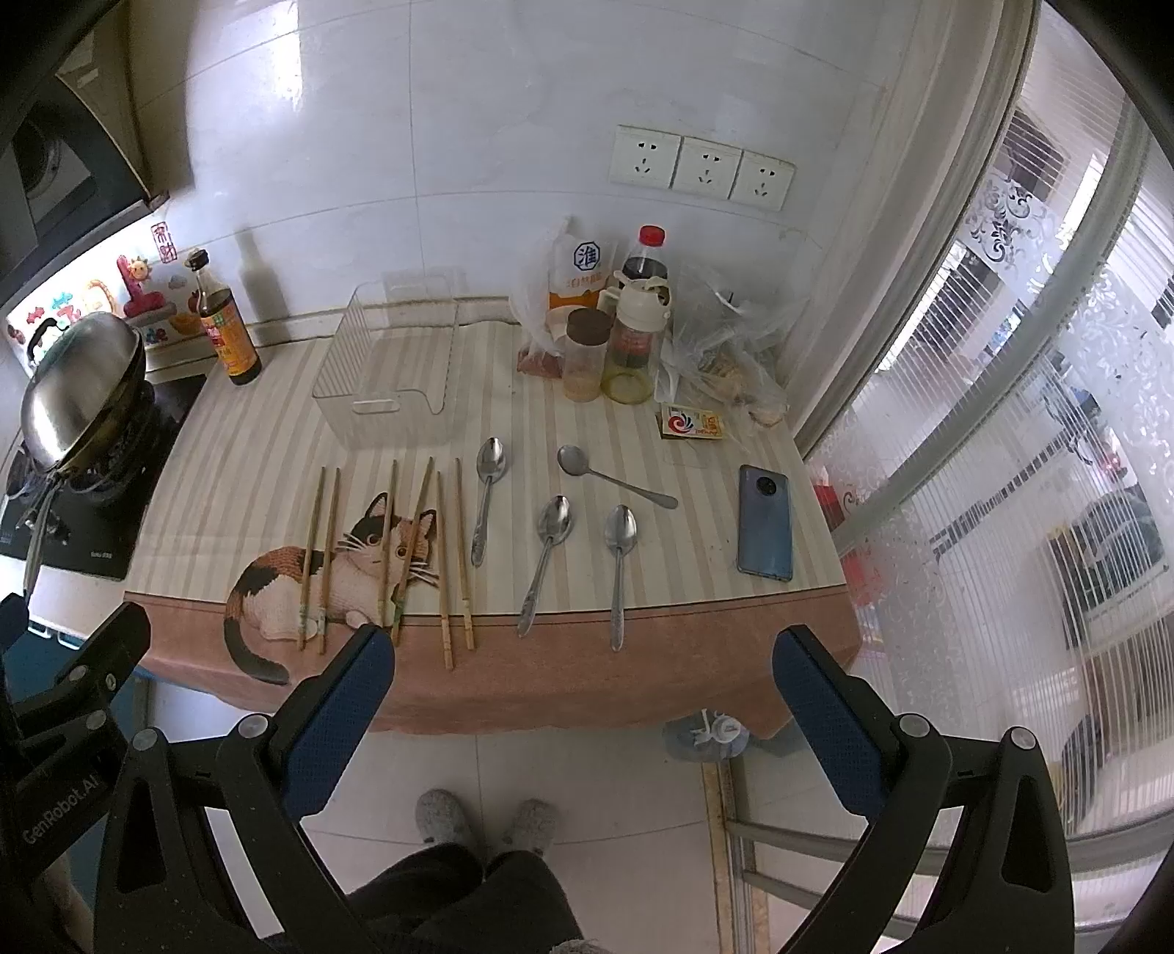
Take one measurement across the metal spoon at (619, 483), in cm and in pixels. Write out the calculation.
True span ≈ 14.8 cm
Edge pixels: (558, 453), (669, 508)
Span in pixels = √((669 − 558)² + (508 − 453)²) = 124 px
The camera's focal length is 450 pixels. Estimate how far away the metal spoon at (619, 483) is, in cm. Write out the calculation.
Depth = focal length × true span / span in pixels = 450 × 14.8 / 124 = 53.7 cm
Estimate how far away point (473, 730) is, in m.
0.471
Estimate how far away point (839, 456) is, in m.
0.647
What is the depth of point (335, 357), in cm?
49.4
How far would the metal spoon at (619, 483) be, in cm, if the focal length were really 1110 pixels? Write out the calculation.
Depth = focal length × true span / span in pixels = 1110 × 14.8 / 124 = 132.5 cm
